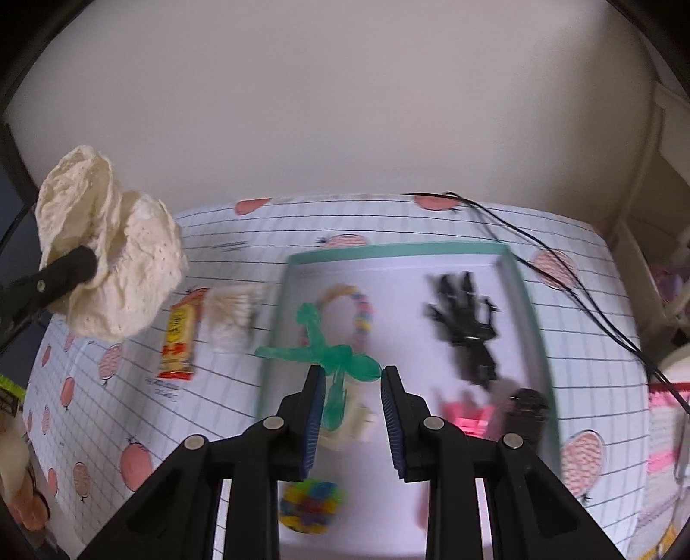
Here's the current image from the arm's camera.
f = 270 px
Relative to the camera, the surface at [398, 323] sits at a depth of 23.5 cm.
The range offset of the surface at [303, 179] beyond the surface at [381, 90] is 12.8 cm.
The scene depth at the surface at [293, 498] is 13.9 cm.
The surface at [346, 134] is at a depth of 31.9 cm.
